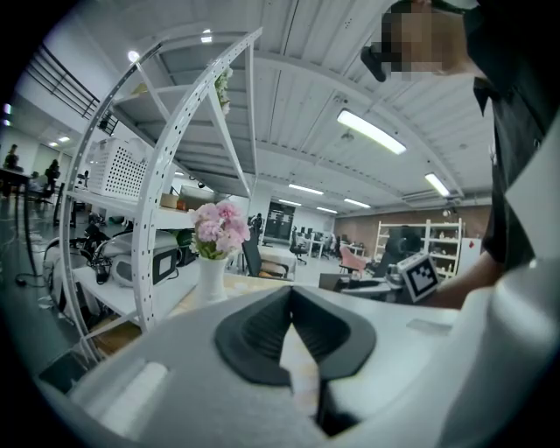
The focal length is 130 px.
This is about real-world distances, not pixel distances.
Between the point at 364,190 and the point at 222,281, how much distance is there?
4.967m

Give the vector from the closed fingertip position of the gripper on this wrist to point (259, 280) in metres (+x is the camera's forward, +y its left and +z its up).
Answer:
(0.521, 0.151, -0.245)

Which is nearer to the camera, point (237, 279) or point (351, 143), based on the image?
point (237, 279)

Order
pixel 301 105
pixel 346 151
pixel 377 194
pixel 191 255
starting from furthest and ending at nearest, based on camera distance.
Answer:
pixel 377 194, pixel 346 151, pixel 301 105, pixel 191 255

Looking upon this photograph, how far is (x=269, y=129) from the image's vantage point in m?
2.316

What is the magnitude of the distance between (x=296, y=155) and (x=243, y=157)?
1.701m

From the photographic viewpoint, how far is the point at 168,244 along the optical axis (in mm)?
533

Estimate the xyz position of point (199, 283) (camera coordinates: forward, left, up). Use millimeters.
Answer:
(225, 178, -125)

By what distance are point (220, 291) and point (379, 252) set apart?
544.3cm

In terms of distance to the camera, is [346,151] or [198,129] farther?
[346,151]

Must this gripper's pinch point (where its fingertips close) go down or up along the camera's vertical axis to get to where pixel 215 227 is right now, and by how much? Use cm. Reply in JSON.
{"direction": "up", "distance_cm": 4.3}

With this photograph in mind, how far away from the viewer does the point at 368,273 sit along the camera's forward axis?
394.1 cm

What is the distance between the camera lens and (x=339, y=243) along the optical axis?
4710 millimetres

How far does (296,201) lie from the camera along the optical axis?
467.4 cm

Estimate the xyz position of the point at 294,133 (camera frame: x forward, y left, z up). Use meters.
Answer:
(2.352, -0.136, 1.771)

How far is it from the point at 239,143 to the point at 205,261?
1.453 metres

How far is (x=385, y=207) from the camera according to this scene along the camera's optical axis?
451.1 cm

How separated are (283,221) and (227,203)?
440.0 centimetres

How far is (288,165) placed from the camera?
12.169 feet

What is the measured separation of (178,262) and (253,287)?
22.94 inches

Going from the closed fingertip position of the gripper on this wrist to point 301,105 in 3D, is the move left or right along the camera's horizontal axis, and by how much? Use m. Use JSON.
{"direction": "right", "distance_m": 0.205}

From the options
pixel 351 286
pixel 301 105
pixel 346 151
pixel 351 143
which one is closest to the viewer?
pixel 351 286

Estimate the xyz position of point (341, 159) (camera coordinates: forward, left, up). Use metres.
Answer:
(2.902, -1.308, 1.509)

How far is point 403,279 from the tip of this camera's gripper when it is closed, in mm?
224

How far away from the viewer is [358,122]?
1.346m

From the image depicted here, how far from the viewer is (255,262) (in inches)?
45.14
